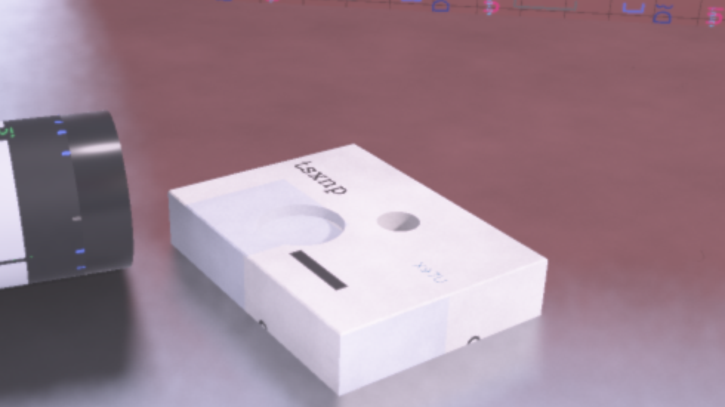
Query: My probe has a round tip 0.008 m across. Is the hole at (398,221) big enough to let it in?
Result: yes
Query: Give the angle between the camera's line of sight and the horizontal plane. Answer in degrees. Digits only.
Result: 27
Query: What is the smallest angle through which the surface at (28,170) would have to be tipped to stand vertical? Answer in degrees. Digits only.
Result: 46
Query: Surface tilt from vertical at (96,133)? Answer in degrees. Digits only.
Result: 69
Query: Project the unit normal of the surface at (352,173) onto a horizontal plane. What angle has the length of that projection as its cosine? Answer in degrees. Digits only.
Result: 90
